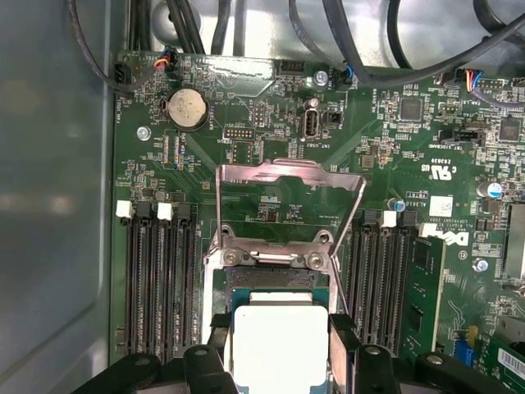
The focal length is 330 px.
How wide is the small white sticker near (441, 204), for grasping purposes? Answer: 0.5 inches
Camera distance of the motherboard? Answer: 7.3 inches
